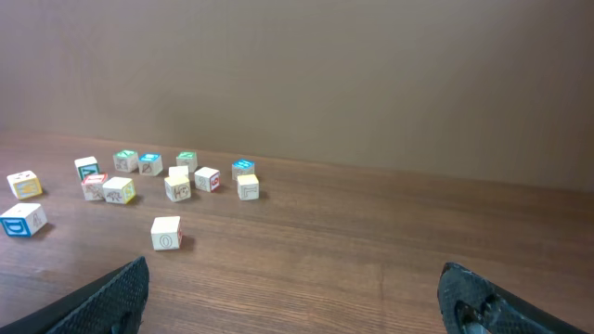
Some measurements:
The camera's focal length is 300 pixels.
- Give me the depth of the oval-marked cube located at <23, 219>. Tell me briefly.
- Approximately 37.0 centimetres.
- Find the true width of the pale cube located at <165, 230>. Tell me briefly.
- About 3.4 centimetres across.
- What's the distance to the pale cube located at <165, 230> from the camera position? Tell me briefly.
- About 35.9 centimetres from the camera.
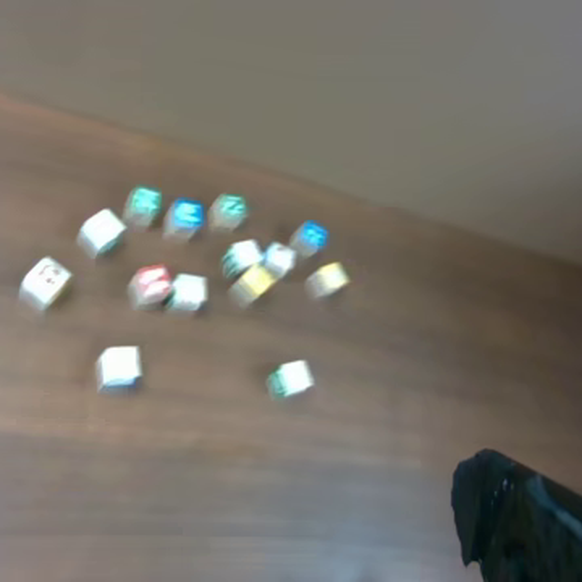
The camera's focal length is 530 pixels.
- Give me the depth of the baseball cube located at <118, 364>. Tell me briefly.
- Approximately 49.9 centimetres.
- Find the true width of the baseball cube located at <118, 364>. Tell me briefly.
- About 4.2 centimetres across.
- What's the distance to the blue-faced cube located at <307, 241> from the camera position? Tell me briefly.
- About 66.5 centimetres from the camera.
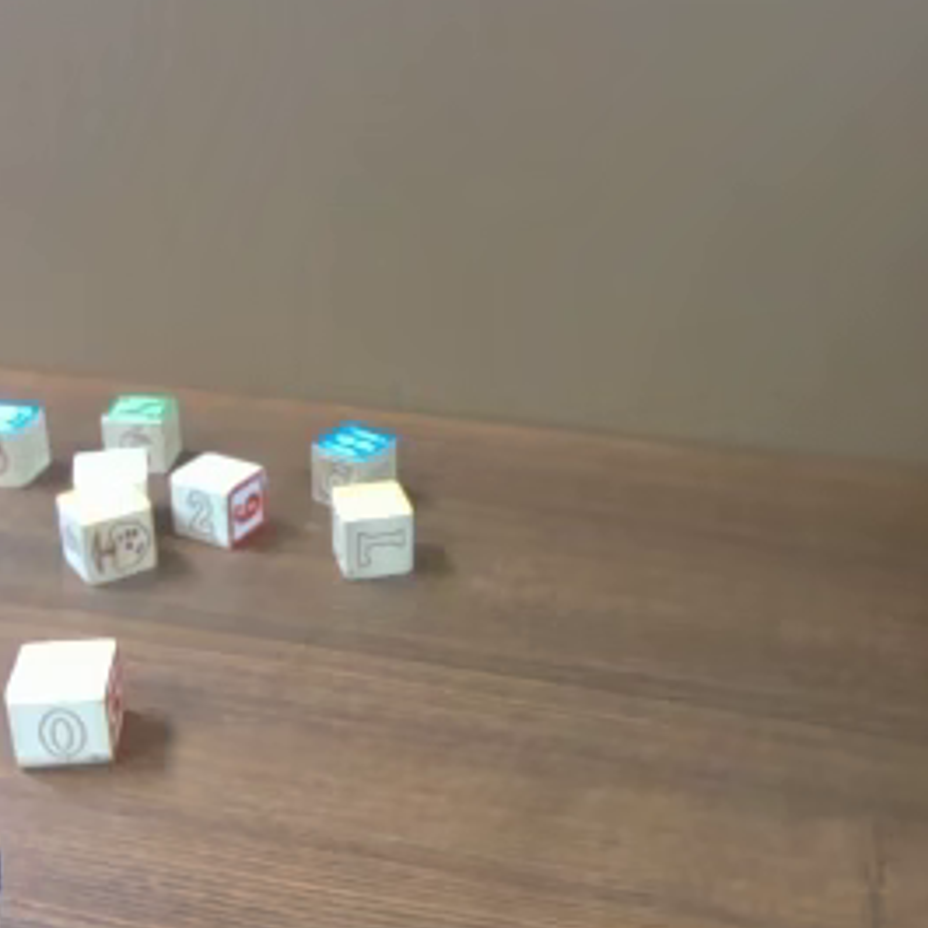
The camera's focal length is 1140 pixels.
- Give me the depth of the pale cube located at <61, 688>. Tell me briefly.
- Approximately 36.0 centimetres.
